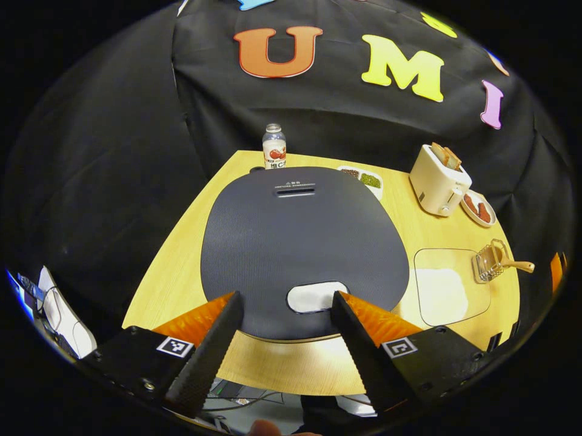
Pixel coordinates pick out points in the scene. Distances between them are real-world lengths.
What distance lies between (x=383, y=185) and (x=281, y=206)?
46.6cm

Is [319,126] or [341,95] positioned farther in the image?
[319,126]

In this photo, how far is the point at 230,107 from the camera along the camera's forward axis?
606 mm

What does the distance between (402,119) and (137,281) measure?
139.9 centimetres

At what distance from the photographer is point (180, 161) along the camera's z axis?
0.702 m

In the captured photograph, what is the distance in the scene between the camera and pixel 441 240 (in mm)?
396

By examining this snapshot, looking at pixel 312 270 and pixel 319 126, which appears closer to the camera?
pixel 312 270

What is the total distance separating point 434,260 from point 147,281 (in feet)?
2.113

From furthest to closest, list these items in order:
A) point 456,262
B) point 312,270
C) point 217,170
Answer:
point 217,170
point 456,262
point 312,270

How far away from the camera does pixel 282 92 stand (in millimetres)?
553

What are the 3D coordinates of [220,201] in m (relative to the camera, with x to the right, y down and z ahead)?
(-0.084, -0.023, 0.220)

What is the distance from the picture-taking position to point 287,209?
8.22 inches

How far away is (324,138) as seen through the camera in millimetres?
681

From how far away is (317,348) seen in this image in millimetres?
244

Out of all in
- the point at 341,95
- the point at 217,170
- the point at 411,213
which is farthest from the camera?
the point at 217,170

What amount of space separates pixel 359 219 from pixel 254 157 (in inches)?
22.49

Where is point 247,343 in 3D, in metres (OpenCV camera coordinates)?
(-0.073, 0.234, 0.249)

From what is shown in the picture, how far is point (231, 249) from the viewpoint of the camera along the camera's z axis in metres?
0.175

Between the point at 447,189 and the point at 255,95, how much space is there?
710mm

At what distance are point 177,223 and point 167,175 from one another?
40.4 centimetres

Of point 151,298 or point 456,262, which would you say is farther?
point 456,262

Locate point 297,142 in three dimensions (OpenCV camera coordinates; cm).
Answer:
(2.4, -33.6, 70.7)

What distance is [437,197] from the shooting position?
0.407m
